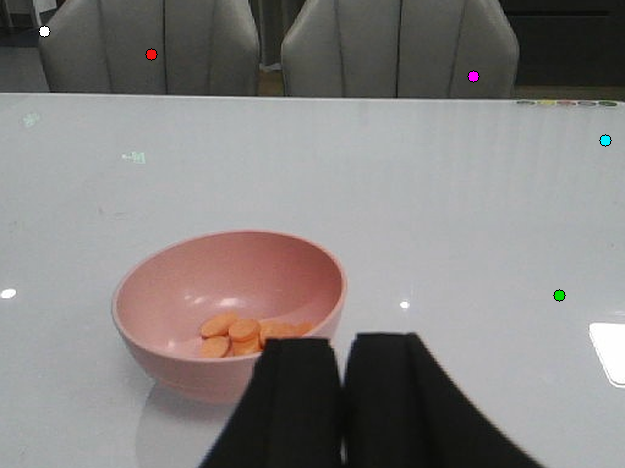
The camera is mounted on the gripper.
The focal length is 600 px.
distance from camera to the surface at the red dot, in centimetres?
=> ~137.8 cm.
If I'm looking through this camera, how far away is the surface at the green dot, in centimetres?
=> ~44.1 cm.
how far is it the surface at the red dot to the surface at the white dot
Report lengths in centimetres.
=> ~22.1 cm.
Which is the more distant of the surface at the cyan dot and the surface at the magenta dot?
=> The surface at the magenta dot.
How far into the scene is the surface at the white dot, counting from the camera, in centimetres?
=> ~129.1 cm.
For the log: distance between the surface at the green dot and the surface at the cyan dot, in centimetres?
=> ~36.6 cm.
